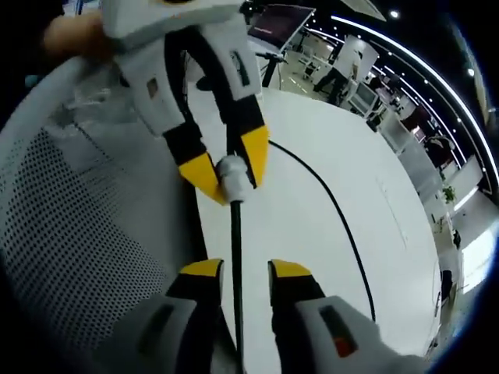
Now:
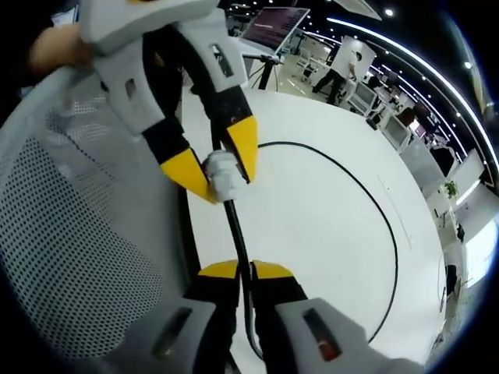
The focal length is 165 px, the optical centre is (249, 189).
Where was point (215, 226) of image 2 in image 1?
[221, 223]
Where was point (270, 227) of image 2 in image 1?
[274, 225]
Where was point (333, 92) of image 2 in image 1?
[334, 91]
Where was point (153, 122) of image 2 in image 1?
[173, 125]
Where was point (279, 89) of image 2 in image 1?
[282, 88]
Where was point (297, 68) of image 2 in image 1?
[299, 65]
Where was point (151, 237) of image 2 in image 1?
[158, 233]
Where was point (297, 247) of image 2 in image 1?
[298, 245]
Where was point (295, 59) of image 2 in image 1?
[297, 56]
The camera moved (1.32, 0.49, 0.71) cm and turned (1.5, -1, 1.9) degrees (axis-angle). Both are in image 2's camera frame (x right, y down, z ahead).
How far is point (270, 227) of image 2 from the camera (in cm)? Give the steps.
Match in image 1: (274, 225)
Lens distortion: small
Without the rotation = (274, 225) rotated by (-1.5, 1, -1.9) degrees = (278, 229)
Disparity in x = 278 − 270 = 8 px, too small to triangulate
Depth ≈ 24.0 cm
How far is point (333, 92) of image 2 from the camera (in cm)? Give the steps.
Match in image 1: (334, 91)
Lens distortion: too large to triangulate
Depth ≈ 283.5 cm
